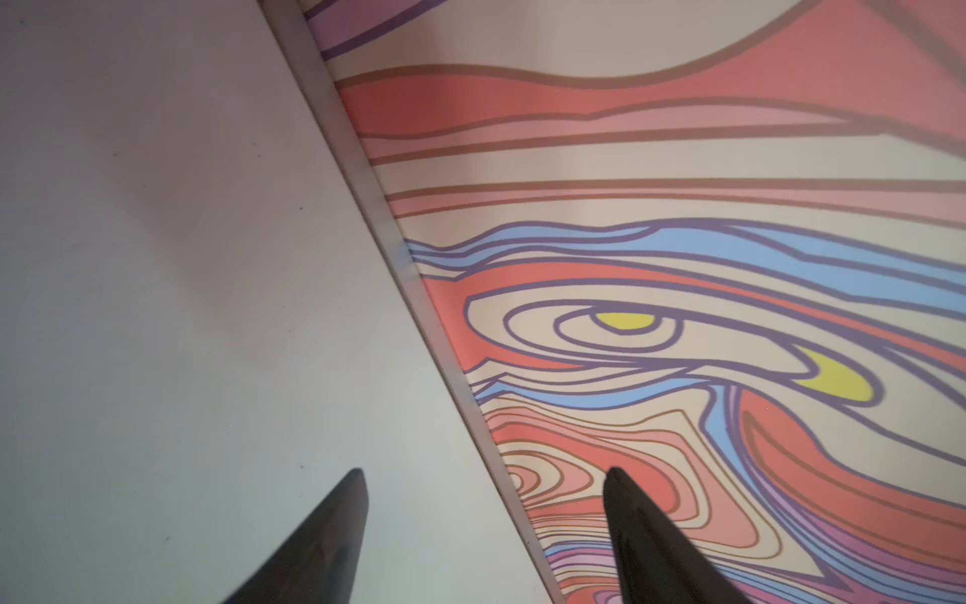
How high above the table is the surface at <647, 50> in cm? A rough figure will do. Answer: 15 centimetres
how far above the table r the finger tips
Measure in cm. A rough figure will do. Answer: 11 centimetres
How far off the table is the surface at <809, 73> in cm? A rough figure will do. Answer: 20 centimetres
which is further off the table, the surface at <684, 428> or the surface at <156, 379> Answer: the surface at <684, 428>
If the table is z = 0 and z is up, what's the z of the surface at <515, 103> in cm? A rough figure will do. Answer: 9 centimetres
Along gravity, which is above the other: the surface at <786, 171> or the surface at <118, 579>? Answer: the surface at <786, 171>
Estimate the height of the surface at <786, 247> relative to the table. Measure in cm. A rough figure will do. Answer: 20 centimetres
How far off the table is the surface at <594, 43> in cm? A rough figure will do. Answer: 13 centimetres
